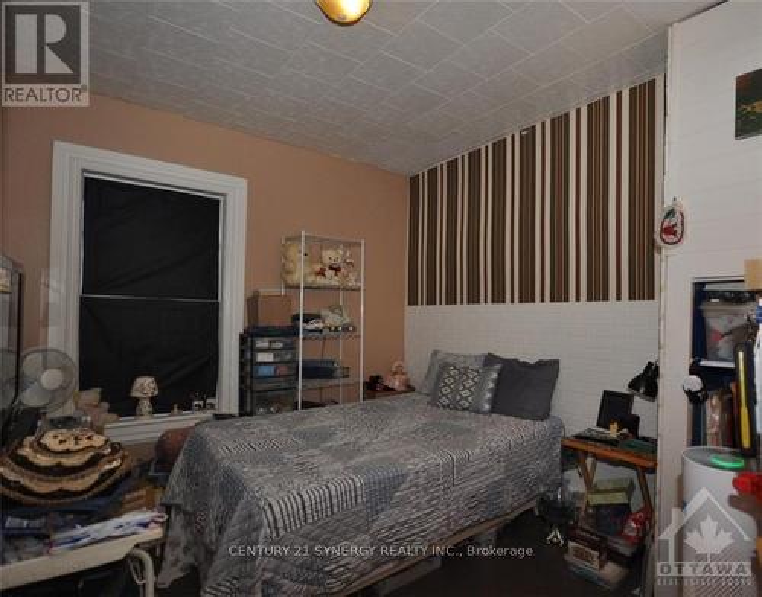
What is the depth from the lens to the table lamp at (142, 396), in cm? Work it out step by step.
Edges: (149, 375), (138, 416)
Actual size across the view ≈ 28.8 cm
Size in the image = √((149 − 138)² + (416 − 375)²) = 42 px
Focal length ≈ 430 px
Distance = focal length × actual size ÷ size in the image = 430 × 28.8 ÷ 42 = 294.9 cm
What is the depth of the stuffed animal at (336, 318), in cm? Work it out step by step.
Edges: (322, 322), (353, 322)
Actual size across the view ≈ 25.4 cm
Size in the image = 353 − 322 = 31 px
Distance = focal length × actual size ÷ size in the image = 430 × 25.4 ÷ 31 = 352.3 cm
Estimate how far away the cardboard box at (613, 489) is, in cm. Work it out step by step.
Edges: (587, 493), (634, 490)
Actual size across the view ≈ 27.0 cm
Size in the image = √((634 − 587)² + (493 − 490)²) = 47 px
Distance = focal length × actual size ÷ size in the image = 430 × 27.0 ÷ 47 = 247.0 cm
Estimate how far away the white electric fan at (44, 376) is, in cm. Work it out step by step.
Edges: (47, 347), (47, 412)
Actual size across the view ≈ 30.4 cm
Size in the image = 412 − 347 = 65 px
Distance = focal length × actual size ÷ size in the image = 430 × 30.4 ÷ 65 = 201.1 cm
